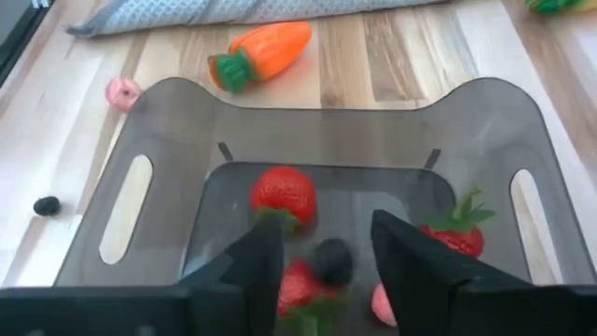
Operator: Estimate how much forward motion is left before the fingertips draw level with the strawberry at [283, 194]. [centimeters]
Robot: The strawberry at [283, 194] is 6 cm ahead.
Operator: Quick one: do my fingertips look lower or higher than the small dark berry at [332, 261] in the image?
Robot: The fingertips are higher in the image.
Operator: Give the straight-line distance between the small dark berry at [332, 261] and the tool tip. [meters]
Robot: 0.09 m.
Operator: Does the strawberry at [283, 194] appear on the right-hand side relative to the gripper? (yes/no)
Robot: No
